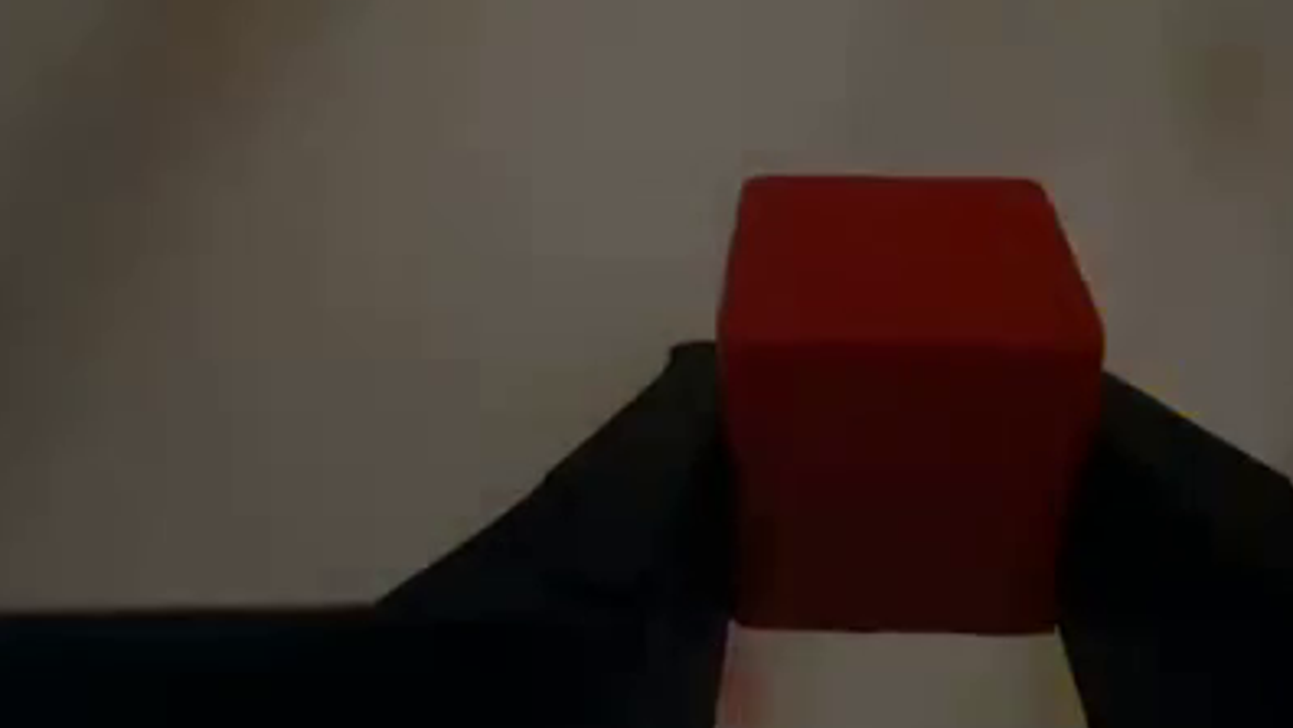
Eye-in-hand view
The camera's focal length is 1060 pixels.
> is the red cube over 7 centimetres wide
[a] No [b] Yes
a
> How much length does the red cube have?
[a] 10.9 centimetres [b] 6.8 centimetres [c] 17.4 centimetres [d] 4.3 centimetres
d
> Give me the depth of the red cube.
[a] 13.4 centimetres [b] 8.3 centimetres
b
